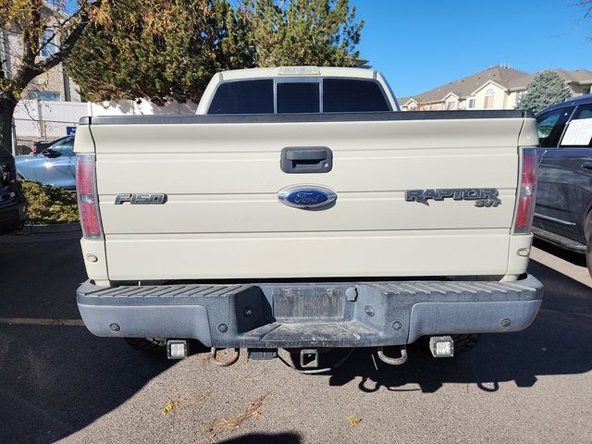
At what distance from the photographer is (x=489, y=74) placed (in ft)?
180

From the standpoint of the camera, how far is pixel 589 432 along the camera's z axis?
2.47 meters

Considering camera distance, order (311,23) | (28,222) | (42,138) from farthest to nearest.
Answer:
(42,138), (311,23), (28,222)

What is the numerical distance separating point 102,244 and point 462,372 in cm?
273

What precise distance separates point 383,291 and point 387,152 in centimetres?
75

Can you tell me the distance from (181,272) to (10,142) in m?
8.69

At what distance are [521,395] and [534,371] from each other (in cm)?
41

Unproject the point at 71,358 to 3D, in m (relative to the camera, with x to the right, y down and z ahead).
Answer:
(-1.84, 1.12, 3.29)

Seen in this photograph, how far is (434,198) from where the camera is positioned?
84.7 inches

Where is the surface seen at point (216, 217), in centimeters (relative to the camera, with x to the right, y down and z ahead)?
(-43, -2, 217)

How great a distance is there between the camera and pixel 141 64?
1480cm

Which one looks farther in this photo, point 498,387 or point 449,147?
point 498,387

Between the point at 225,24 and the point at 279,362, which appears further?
the point at 225,24

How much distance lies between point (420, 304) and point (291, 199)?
876mm

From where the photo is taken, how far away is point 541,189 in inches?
235

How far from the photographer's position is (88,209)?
211 cm

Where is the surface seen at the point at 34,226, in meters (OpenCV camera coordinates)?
(-4.77, 0.08, 7.29)

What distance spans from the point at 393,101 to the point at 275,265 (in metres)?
2.56

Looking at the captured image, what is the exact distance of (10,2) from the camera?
5.44 meters

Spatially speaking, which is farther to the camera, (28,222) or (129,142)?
(28,222)

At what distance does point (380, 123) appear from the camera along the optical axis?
2090 millimetres

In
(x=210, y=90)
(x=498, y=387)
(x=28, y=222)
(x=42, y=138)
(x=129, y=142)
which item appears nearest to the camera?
(x=129, y=142)

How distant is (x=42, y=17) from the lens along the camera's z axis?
20.3 feet
